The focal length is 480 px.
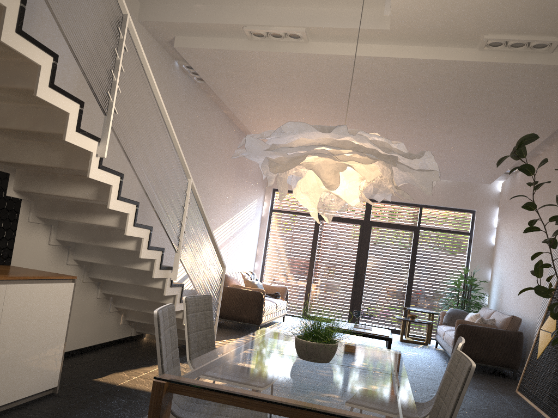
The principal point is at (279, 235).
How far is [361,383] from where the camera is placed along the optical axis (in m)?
2.22

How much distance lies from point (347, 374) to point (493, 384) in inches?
193

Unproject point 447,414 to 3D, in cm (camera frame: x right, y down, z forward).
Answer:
(70, 75, 202)

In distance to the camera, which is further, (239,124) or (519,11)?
(239,124)

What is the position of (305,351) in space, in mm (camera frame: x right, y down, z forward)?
(139, 614, 2544)

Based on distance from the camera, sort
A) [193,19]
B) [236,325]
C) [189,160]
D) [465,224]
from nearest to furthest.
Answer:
[193,19], [189,160], [236,325], [465,224]

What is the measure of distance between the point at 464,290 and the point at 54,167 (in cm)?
811

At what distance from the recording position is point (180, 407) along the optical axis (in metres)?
2.28

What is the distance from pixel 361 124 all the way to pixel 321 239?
4.35 meters

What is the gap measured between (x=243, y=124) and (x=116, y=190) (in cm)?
491

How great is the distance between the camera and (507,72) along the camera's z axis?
4.85 metres

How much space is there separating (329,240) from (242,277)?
2.87 meters

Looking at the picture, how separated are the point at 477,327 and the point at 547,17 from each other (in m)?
4.46

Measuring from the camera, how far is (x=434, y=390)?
218 inches

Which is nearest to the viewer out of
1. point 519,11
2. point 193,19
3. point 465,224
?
point 519,11

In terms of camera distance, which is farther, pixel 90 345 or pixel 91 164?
pixel 90 345

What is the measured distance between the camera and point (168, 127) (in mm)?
4133

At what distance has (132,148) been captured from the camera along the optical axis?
11.8ft

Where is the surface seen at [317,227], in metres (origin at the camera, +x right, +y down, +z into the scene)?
(0.90, -0.19, 11.16)

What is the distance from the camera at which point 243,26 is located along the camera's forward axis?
4.95 metres

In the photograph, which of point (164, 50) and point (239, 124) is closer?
point (164, 50)

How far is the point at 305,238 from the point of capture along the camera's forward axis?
37.0 feet

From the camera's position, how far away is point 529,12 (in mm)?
3985
